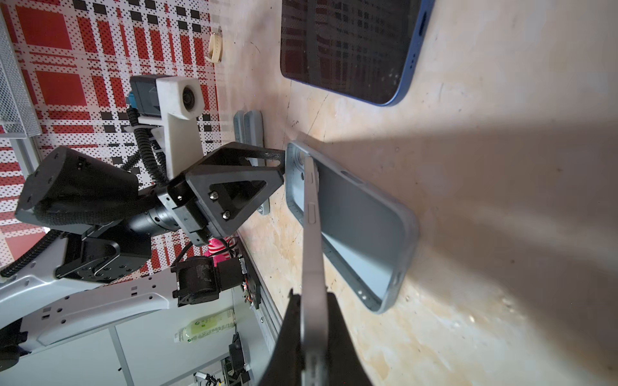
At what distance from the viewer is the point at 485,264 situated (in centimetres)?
8.9

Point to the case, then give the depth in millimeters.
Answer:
(361, 227), 141 millimeters

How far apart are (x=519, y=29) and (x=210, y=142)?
0.757 metres

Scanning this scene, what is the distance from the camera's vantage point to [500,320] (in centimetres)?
8.7

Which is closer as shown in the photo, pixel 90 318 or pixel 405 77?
pixel 405 77

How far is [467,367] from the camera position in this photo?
10.1cm

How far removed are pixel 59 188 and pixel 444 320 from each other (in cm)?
28.0

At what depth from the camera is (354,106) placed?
0.144 m

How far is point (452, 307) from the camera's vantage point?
10.4 cm

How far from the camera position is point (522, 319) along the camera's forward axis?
81mm

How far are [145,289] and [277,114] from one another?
0.392 meters

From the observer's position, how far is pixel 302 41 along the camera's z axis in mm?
173

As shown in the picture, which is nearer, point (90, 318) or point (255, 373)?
point (90, 318)

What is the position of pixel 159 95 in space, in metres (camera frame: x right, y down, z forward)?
(-0.127, -0.071, 0.178)

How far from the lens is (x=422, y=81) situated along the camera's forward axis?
102 millimetres

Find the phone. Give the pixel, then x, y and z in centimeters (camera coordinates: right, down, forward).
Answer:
(313, 217), at (0.0, 1.2, 9.9)

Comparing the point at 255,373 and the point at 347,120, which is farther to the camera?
the point at 255,373

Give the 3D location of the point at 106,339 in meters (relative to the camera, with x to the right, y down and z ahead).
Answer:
(-0.709, 0.485, 0.739)

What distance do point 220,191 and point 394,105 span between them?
0.523ft
